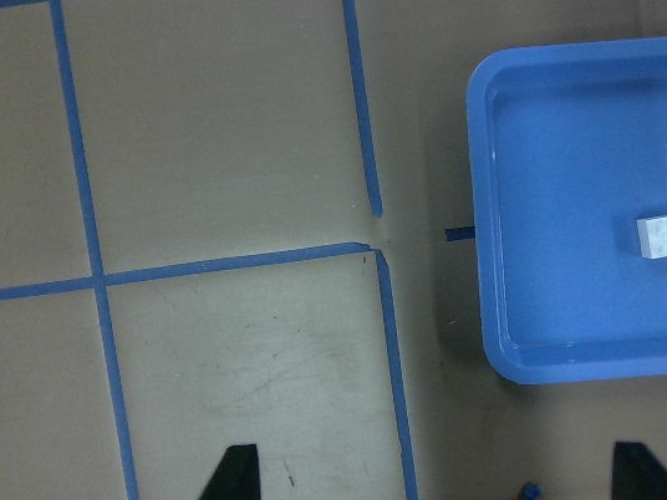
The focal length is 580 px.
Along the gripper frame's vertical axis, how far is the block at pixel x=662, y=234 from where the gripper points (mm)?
31 up

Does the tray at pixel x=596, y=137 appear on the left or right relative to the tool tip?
right

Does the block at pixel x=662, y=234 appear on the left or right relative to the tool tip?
right

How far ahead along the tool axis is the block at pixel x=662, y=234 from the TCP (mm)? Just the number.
309

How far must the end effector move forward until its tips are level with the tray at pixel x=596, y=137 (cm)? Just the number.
33.2

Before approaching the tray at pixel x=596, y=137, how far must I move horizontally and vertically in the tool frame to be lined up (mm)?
156 right; 111 up

